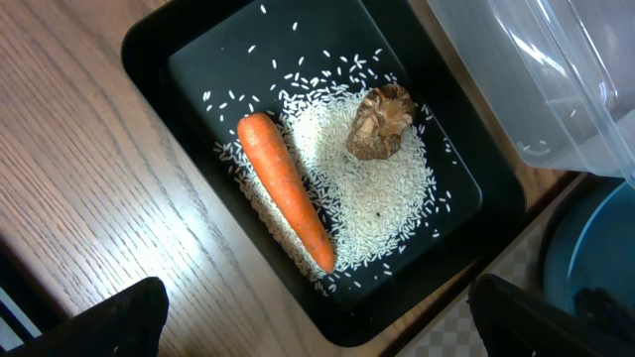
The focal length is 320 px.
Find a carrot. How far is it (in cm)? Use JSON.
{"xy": [261, 138], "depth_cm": 22.7}
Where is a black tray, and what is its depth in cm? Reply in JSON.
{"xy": [186, 58], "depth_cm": 24.6}
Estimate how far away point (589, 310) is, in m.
0.216
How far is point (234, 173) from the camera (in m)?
0.254
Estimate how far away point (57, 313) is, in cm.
24.8
